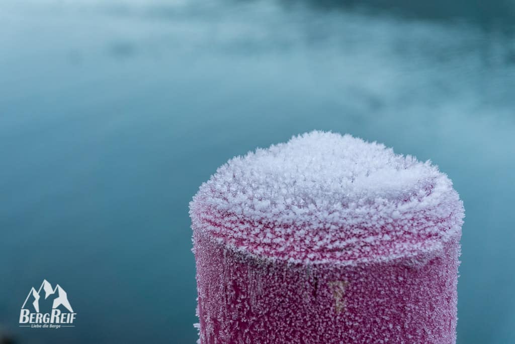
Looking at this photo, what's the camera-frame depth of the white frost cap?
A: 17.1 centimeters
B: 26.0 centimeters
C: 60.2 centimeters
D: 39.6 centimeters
B
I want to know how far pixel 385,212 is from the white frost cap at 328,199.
2.2 centimeters.
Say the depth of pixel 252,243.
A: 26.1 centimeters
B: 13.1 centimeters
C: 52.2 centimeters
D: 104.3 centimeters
A
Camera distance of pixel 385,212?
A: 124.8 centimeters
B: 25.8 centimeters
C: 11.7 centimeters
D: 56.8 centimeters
B
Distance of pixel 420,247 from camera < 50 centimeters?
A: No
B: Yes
B
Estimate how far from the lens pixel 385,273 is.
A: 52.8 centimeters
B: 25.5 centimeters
B
